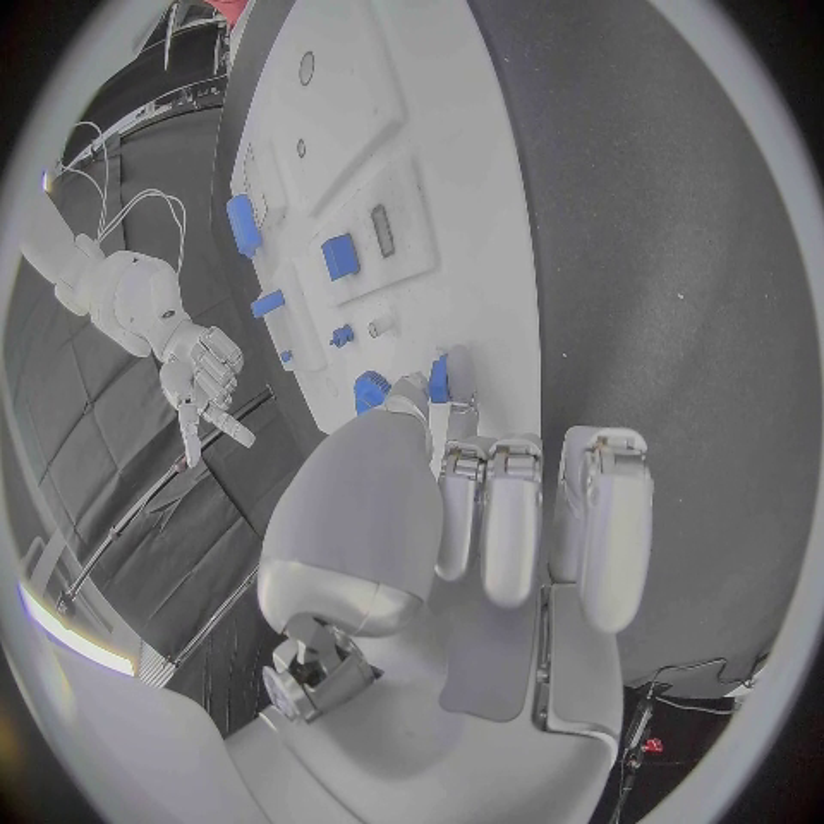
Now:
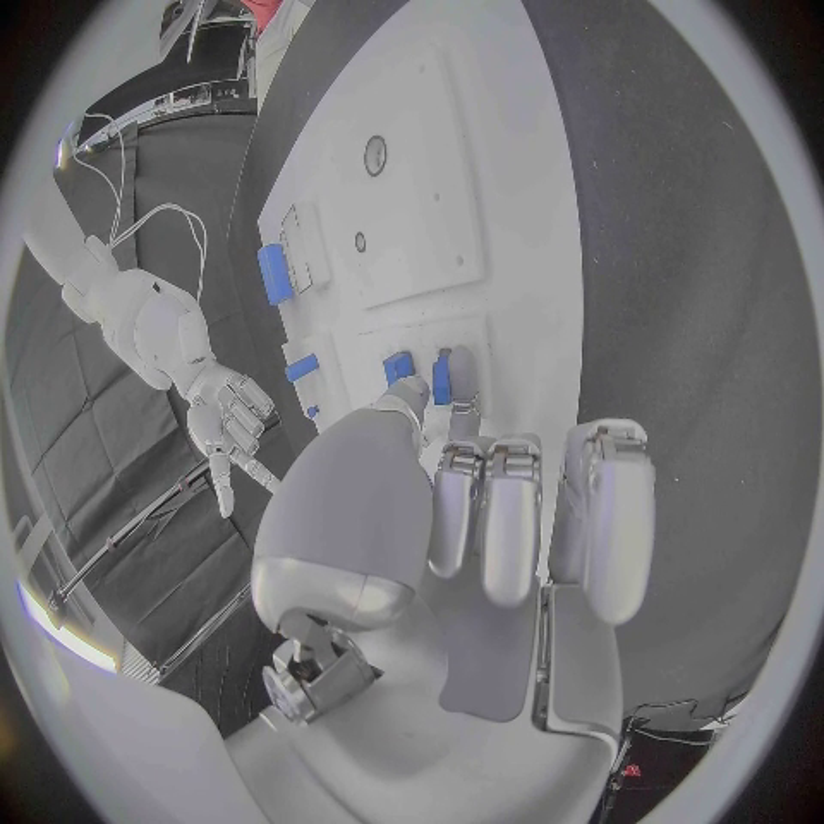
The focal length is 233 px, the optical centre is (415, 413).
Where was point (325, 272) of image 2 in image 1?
[280, 197]
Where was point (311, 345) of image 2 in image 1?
[277, 281]
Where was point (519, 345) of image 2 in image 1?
[450, 175]
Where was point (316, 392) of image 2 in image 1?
[288, 333]
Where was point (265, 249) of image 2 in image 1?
[232, 201]
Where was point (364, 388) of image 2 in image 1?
[324, 305]
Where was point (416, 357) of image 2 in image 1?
[356, 237]
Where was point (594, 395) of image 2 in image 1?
[549, 204]
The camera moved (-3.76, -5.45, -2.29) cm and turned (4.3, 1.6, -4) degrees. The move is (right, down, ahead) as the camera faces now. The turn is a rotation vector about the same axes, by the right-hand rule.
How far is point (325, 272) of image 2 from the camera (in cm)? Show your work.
In image 1: (280, 197)
Lens distortion: too large to triangulate
Estimated depth ≈ 20.2 cm
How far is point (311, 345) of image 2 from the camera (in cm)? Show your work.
In image 1: (277, 281)
Lens distortion: too large to triangulate
Estimated depth ≈ 26.5 cm
